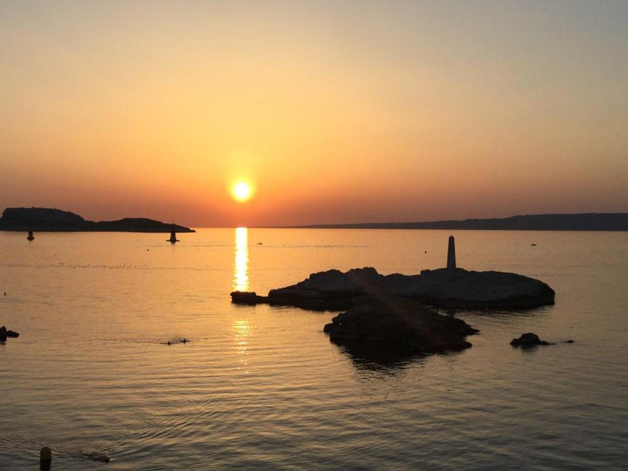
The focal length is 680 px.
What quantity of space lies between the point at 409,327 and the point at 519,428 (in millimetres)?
26126

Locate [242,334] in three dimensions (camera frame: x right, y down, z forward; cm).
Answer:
(-641, 896, 6034)

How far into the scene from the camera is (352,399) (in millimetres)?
35526

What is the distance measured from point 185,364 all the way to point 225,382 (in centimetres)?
691

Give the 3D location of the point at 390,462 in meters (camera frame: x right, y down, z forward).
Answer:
(2.81, 8.36, 24.98)

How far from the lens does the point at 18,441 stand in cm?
2652

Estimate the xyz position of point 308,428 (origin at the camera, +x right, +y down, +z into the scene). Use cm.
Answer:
(-26, 846, 2956)

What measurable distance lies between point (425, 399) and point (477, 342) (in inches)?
858

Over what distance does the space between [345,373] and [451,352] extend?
466 inches

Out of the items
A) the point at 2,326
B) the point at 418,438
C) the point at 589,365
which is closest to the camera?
the point at 418,438

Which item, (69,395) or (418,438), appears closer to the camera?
(418,438)

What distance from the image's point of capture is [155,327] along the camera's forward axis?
64.4 m

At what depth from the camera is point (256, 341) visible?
5640 centimetres

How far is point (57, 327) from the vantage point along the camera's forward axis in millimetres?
63448

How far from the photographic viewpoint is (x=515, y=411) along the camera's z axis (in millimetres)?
33021

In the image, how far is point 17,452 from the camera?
82.5ft

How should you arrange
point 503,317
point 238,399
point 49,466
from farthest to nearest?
point 503,317
point 238,399
point 49,466

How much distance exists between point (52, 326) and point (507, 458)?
1983 inches

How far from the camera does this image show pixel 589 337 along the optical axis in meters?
59.9

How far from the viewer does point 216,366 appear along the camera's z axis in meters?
44.6

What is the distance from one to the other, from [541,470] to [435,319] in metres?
34.0

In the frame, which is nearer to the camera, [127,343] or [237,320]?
[127,343]

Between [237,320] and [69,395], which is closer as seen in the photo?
[69,395]
